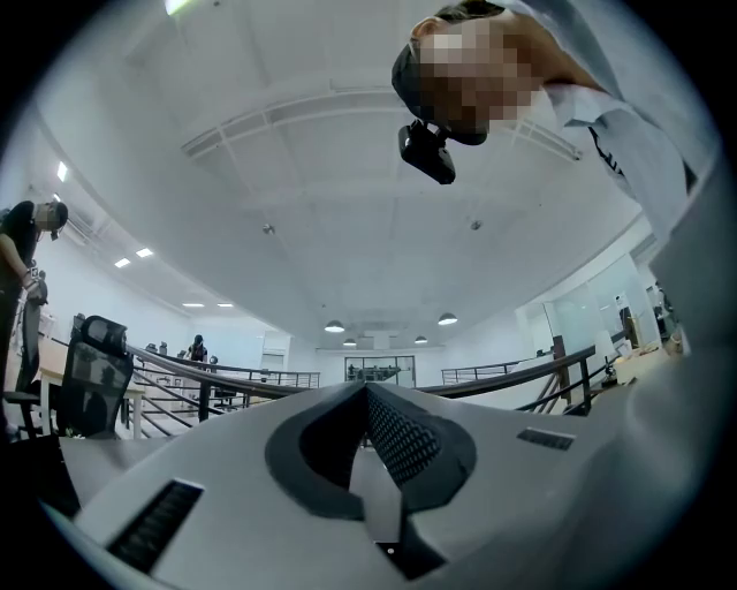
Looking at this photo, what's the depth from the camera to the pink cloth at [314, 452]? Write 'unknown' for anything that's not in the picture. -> unknown
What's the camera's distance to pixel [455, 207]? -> 2.70 meters
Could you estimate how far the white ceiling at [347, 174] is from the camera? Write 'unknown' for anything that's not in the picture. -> 2.19 meters
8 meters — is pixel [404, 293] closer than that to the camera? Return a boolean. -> true
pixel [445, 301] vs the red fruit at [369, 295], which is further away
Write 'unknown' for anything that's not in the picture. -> unknown
